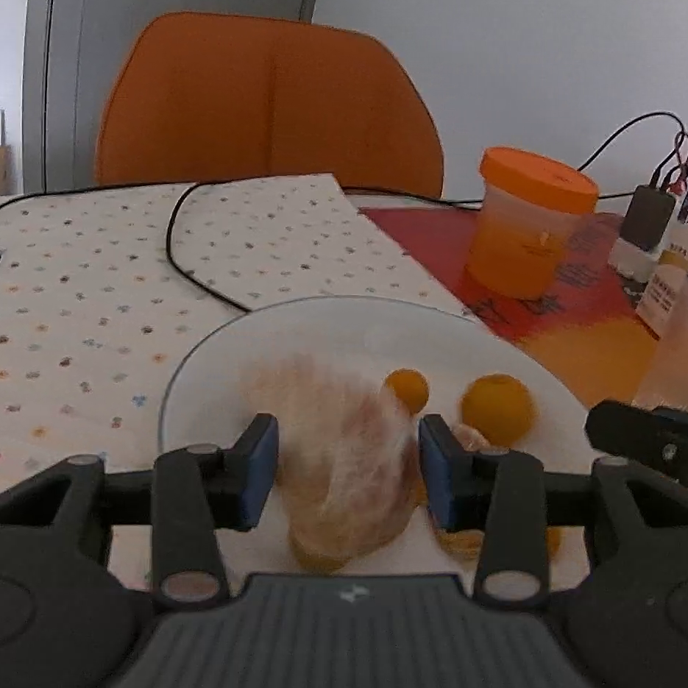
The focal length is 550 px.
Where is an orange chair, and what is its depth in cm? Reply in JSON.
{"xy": [270, 107], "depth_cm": 70.6}
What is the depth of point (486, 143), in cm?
105.9
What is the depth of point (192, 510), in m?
0.078
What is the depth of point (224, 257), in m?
0.391
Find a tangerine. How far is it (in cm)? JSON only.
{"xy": [496, 409], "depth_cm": 25.5}
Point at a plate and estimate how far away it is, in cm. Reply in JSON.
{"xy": [226, 365], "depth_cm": 24.9}
